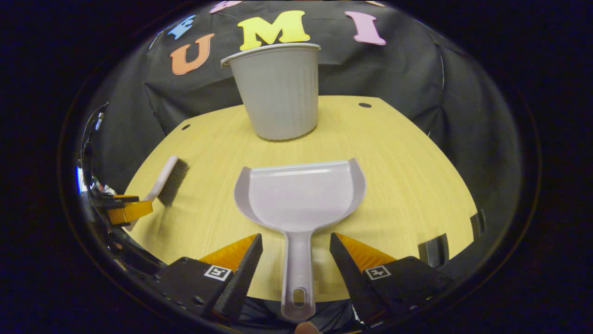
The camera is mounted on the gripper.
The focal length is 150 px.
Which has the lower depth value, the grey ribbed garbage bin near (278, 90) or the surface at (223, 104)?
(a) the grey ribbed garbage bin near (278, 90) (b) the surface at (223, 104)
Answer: (a) the grey ribbed garbage bin near (278, 90)
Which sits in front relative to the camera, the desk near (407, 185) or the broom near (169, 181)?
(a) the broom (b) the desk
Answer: (b) the desk
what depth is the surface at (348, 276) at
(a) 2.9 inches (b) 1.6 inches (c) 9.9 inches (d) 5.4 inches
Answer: (a) 2.9 inches
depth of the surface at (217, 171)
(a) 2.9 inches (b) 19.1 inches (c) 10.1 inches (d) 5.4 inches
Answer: (c) 10.1 inches
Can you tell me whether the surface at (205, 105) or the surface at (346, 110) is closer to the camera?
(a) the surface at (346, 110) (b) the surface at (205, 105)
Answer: (a) the surface at (346, 110)
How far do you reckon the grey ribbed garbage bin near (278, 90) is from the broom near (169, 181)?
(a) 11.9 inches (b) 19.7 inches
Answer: (a) 11.9 inches
